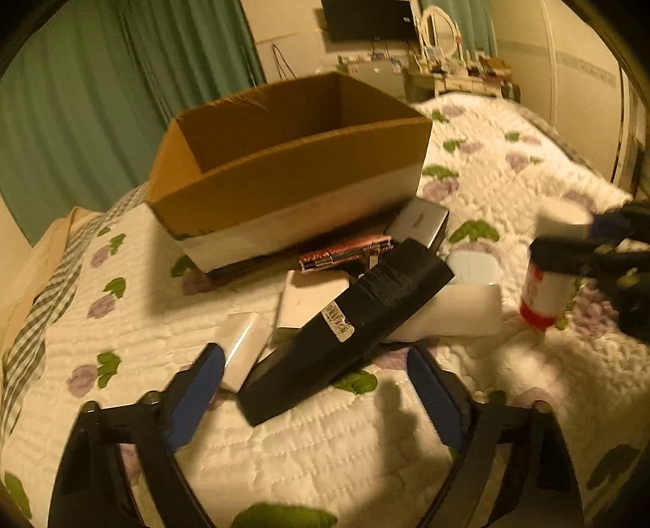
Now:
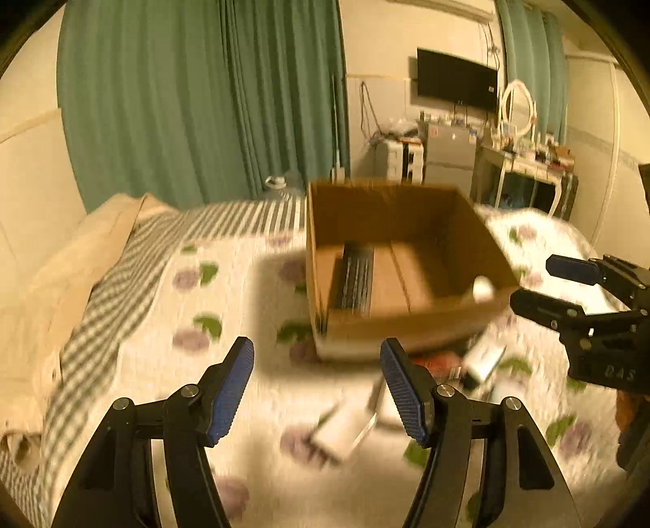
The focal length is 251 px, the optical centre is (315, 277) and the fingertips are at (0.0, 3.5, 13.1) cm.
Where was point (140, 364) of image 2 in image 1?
[61, 344]
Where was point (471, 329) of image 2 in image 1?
[394, 197]
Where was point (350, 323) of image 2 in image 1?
[175, 191]
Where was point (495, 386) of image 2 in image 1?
[450, 255]
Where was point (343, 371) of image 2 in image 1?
[242, 289]
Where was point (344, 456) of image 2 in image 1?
[241, 382]
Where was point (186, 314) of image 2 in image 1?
[98, 287]
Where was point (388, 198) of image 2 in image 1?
[261, 102]
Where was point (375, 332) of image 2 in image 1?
[231, 210]
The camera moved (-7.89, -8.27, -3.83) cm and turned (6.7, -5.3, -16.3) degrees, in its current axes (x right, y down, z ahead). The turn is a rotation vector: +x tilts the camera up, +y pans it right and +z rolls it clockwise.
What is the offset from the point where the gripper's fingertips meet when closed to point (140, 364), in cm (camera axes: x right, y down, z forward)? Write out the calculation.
Match in image 1: (61, 344)
Lens distortion: too large to triangulate
Estimated depth: about 21.1 cm
Right of the camera: about -19.0 cm
Down from the camera: about 9.4 cm
From the fingertips = (right, down, depth) - fingertips = (-19.0, 9.4, 21.1) - (0.0, 3.5, 13.1) = (-19.0, 5.9, 8.0) cm
Would closing now pinch that exact spot? no
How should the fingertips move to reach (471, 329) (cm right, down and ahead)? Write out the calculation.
Match in image 1: (394, 197)
Lens distortion: too large to triangulate
Estimated depth: about 22.8 cm
Right of the camera: about 16.7 cm
Down from the camera: about 5.6 cm
From the fingertips = (right, down, depth) - fingertips = (16.7, 5.6, 22.8) - (0.0, 3.5, 13.1) = (16.7, 2.1, 9.7) cm
Would closing now pinch that exact spot? no
